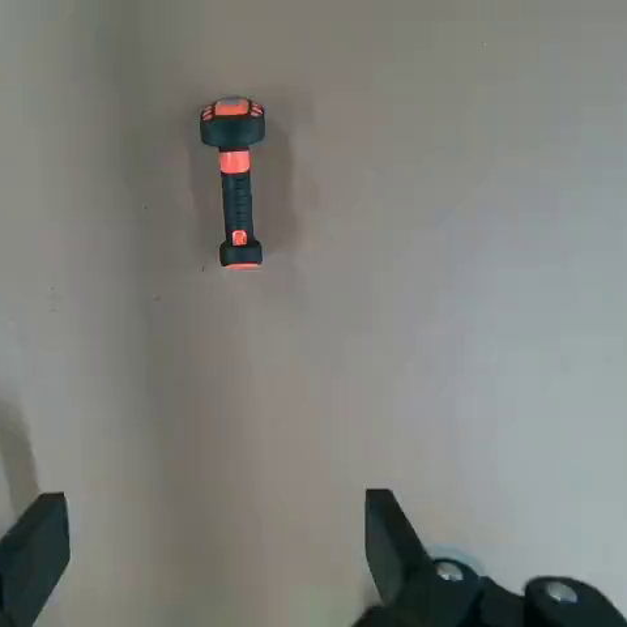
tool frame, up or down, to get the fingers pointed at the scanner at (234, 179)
up
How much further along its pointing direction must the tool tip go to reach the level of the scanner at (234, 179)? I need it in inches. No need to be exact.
16
